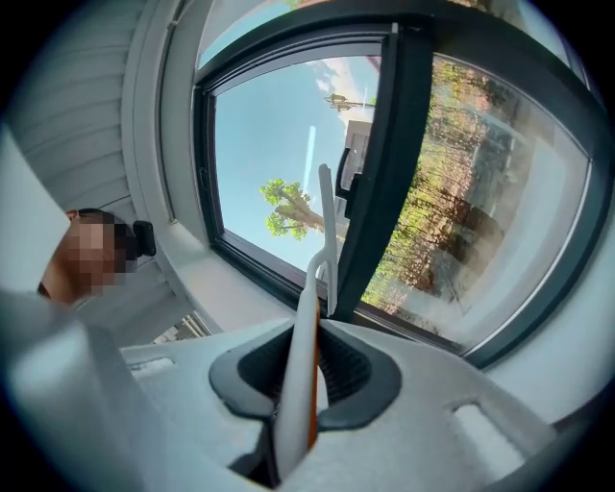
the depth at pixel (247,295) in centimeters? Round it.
57 centimetres
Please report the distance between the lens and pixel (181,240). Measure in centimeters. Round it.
79 centimetres
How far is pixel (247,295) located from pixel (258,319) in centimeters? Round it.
12 centimetres
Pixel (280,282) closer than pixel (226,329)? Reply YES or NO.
NO
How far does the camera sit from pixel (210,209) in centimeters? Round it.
66 centimetres
